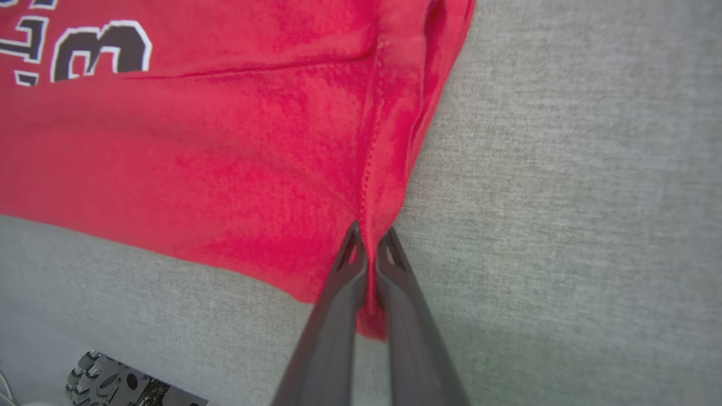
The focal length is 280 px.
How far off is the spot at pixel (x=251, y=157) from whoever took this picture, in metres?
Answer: It's roughly 0.117 metres from the lens.
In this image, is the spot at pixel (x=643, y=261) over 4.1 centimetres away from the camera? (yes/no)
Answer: Yes.
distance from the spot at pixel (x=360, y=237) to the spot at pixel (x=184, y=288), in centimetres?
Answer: About 10.1 centimetres apart.
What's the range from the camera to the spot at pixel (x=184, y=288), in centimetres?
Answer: I'd estimate 13.5 centimetres.
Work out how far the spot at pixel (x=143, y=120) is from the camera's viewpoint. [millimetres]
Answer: Looks like 128 millimetres.
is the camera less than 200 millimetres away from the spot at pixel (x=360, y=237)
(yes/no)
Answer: Yes.
